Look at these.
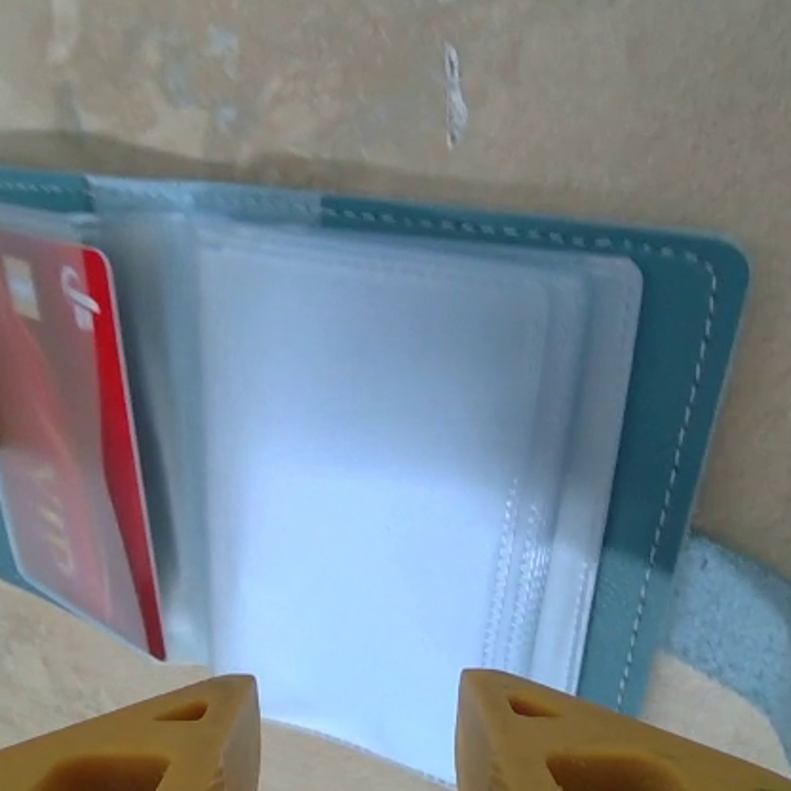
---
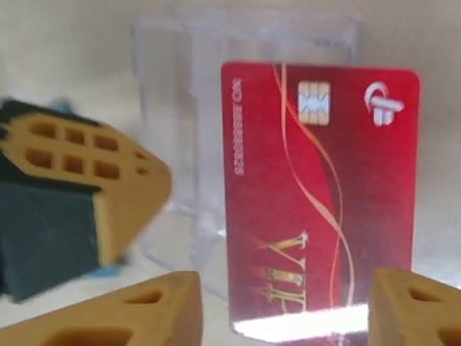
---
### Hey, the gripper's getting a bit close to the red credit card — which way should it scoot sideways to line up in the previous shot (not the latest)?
left

